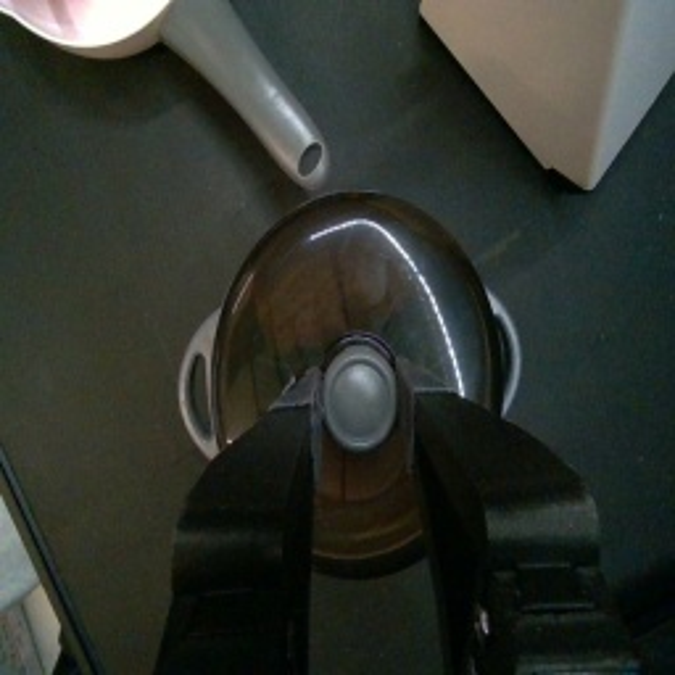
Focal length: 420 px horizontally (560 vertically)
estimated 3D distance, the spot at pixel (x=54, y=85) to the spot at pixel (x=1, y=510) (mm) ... 179
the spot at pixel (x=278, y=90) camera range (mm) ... 196
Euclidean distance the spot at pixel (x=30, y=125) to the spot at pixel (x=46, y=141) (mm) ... 11
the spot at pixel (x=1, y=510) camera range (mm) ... 231
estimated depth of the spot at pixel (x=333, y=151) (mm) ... 217
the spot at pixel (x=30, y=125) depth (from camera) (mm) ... 225
